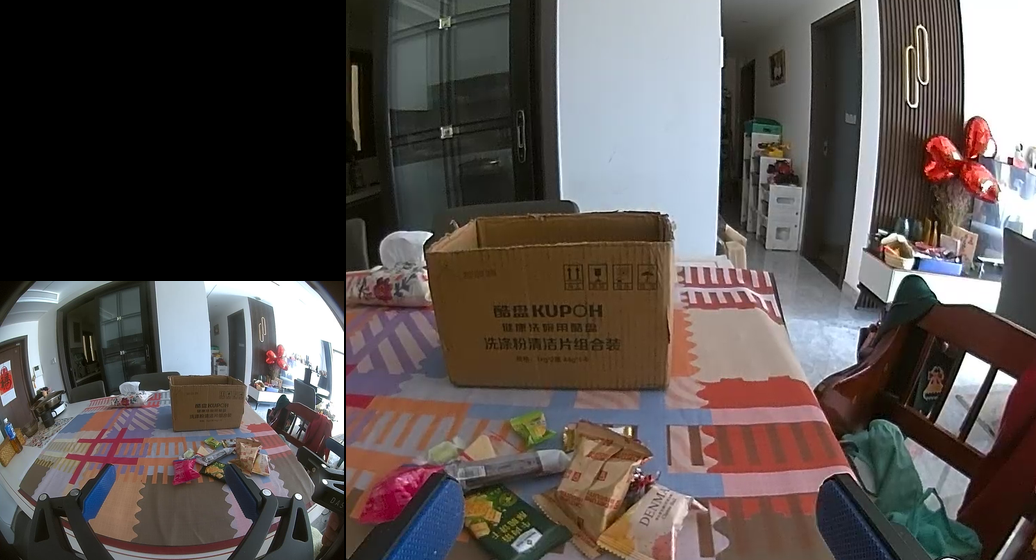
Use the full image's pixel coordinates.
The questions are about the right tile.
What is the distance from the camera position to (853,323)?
241.6 cm

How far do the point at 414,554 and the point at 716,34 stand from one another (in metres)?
1.66

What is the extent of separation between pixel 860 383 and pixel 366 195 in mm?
2966

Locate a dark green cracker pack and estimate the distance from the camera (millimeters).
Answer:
(513, 526), 223 millimeters

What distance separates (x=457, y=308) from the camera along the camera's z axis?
13.96 inches

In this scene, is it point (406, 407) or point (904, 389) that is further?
point (904, 389)

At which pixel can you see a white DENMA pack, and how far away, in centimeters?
(650, 529), 22.8 centimeters

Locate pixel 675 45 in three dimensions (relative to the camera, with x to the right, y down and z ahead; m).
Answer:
(-0.029, -0.862, 1.403)

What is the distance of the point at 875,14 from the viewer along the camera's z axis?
2075mm

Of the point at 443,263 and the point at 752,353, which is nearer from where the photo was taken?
the point at 443,263

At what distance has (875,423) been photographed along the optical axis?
500 mm

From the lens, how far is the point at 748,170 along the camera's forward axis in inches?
170.21

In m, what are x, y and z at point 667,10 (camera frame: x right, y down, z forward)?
(-0.054, -0.999, 1.351)

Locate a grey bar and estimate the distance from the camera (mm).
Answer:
[506,466], 264 mm

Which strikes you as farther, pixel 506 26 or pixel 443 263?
pixel 506 26

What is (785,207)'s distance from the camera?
3701 millimetres

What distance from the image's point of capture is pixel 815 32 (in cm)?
303.4

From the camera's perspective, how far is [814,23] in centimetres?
301.5

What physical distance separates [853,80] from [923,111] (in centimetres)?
64.8

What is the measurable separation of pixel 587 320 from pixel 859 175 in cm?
264.0
